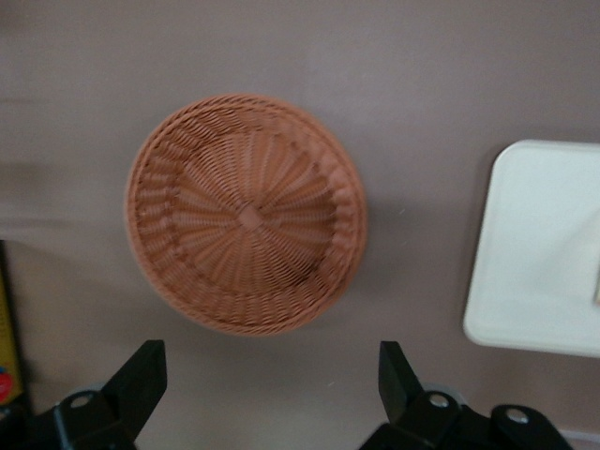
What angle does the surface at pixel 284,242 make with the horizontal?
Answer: 1 degree
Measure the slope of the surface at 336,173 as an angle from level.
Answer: 60 degrees
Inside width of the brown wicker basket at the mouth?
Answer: 27.2 centimetres
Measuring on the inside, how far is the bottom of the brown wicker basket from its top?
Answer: 4.5 centimetres
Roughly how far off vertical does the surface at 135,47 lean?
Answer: 90 degrees
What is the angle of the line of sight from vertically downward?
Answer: 15 degrees
